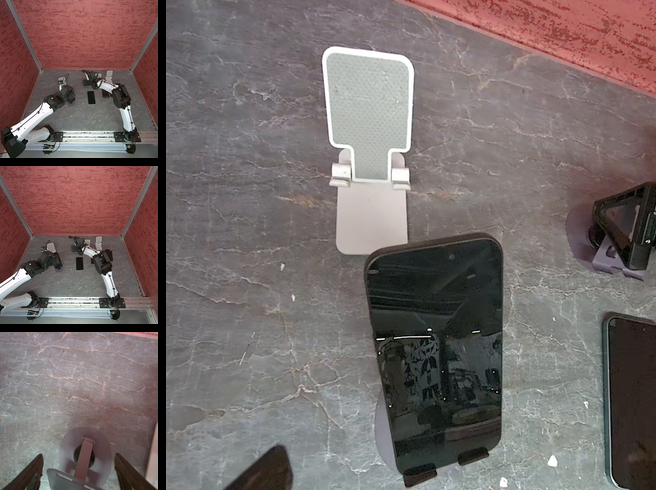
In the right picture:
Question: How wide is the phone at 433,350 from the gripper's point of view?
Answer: roughly 72 millimetres

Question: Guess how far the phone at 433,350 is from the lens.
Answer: roughly 186 millimetres

